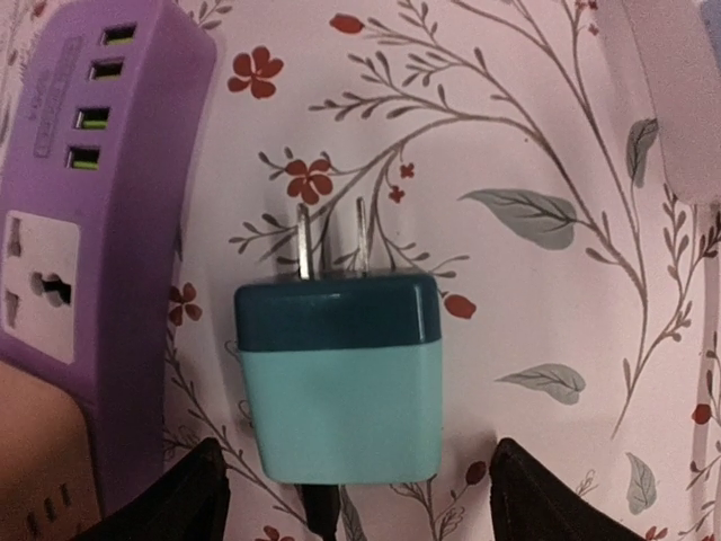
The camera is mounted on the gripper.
In a left-to-right mirrored copy of this picture, which half holds the purple power strip near (118, 73): left or right?
A. right
B. left
A
If the purple power strip near (118, 73) tows the teal two-prong plug near (339, 348) behind it, which way is the pair heading in the image, right or left?
A. left
B. right
A
